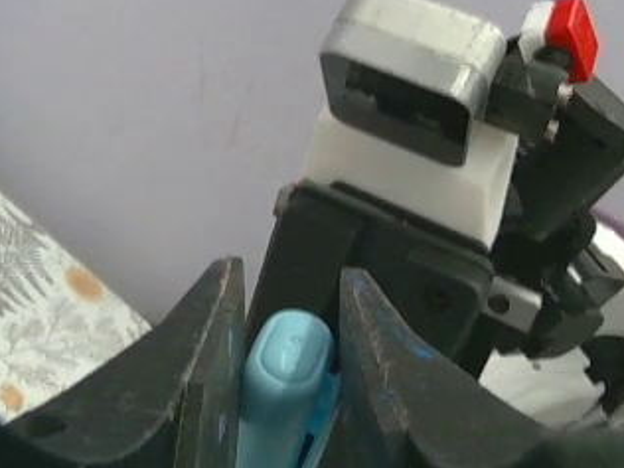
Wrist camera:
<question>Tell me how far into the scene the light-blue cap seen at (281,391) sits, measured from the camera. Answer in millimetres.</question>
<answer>That's 141mm.</answer>
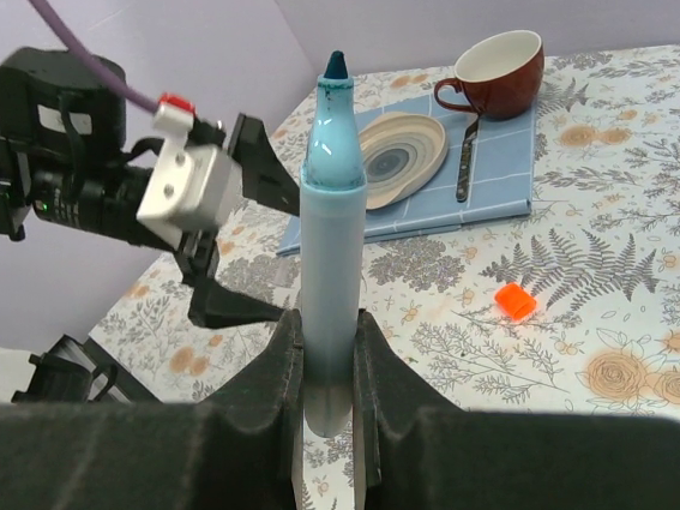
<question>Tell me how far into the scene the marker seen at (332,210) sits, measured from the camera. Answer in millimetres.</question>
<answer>That's 98mm.</answer>
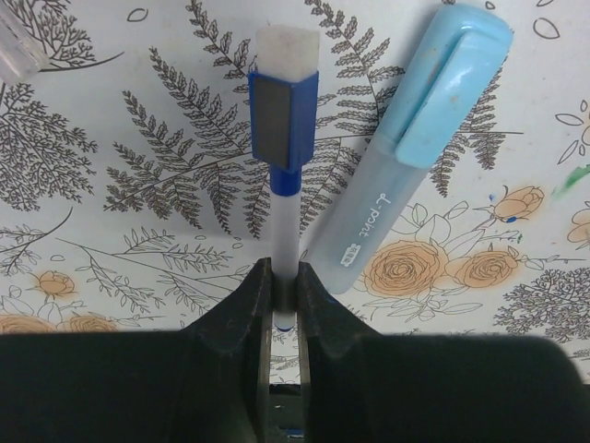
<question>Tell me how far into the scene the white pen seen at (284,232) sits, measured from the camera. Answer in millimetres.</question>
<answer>That's 118mm.</answer>
